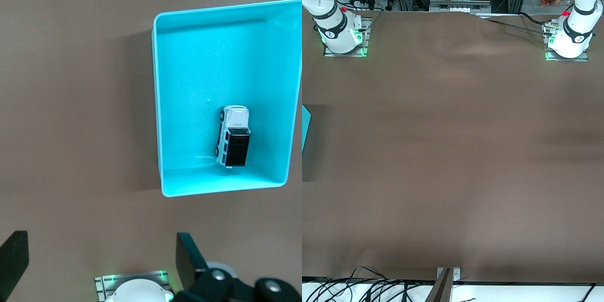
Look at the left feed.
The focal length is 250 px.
Question: Move the end effector until it points at the white jeep toy at (233, 137) — how far in each direction, sideways and vertical?
Answer: 23.7 cm to the right; 3.7 cm up

Question: How far are the gripper fingertips from the turquoise bin at (158, 106)?
Answer: 30.4 cm

Question: Suppose you drive the end effector forward by 70 cm. Would you still come up short of the white jeep toy at (233, 137)?
Answer: Nope

